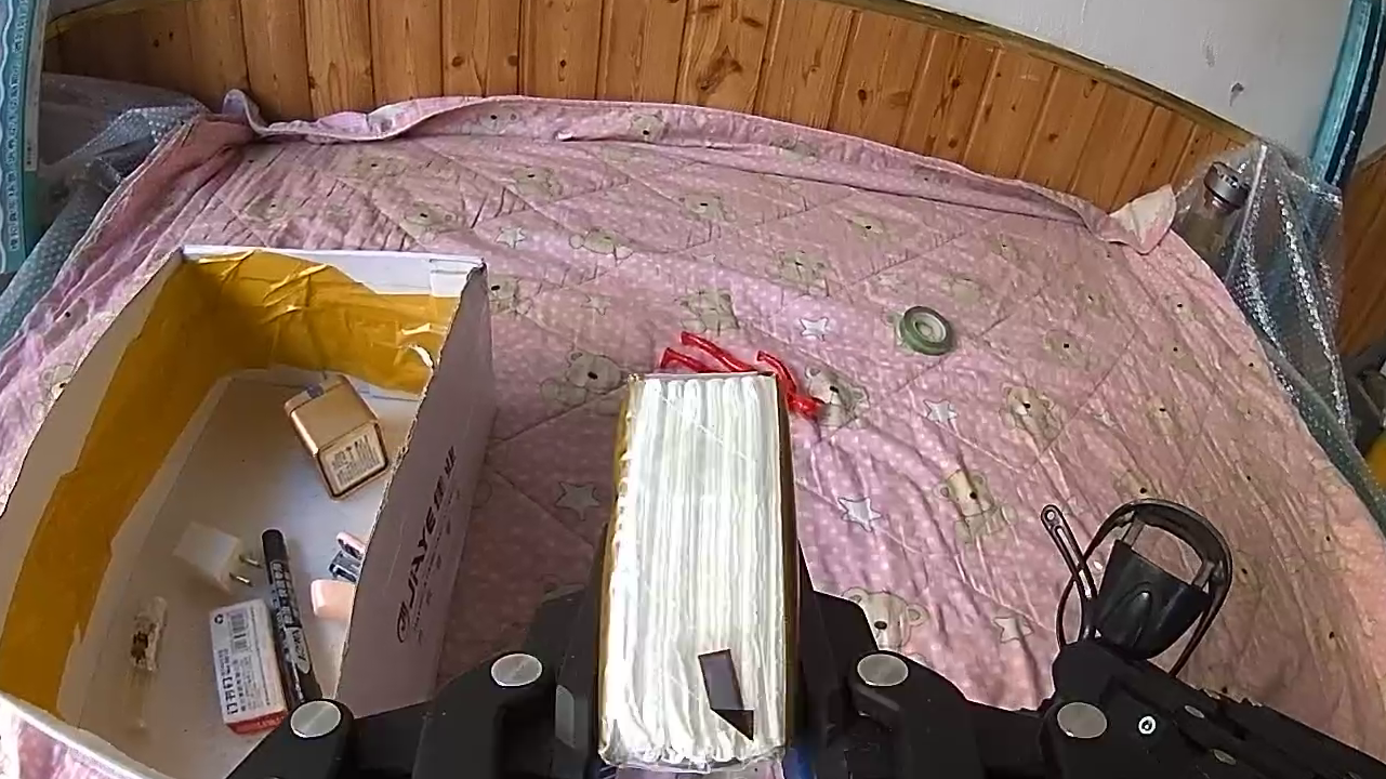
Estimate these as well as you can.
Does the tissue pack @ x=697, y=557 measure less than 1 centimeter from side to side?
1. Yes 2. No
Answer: 2
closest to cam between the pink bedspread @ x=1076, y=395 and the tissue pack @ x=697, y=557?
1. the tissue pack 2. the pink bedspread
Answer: 1
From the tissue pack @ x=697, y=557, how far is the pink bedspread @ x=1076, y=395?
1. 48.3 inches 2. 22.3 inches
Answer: 2
